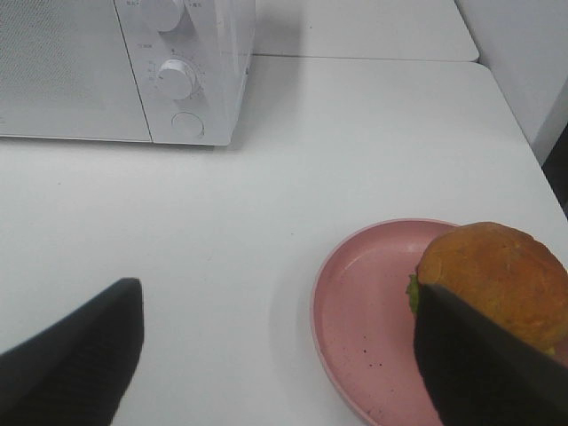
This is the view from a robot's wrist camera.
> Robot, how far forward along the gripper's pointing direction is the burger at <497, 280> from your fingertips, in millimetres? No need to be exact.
Approx. 150 mm.
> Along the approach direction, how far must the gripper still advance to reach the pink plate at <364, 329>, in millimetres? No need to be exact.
About 203 mm, forward only.
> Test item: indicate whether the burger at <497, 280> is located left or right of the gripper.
Going by the photo, right.
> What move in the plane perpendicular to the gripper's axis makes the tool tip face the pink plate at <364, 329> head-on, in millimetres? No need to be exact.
Just 71 mm right and 163 mm down.
